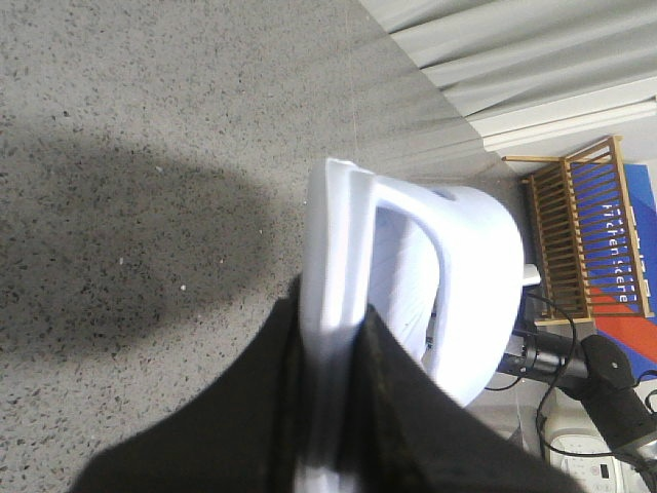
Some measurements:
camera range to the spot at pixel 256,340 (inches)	3.6
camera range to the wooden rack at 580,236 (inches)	56.9
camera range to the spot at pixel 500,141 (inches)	48.9
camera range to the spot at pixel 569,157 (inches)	58.1
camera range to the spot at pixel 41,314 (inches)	9.1
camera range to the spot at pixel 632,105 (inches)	43.8
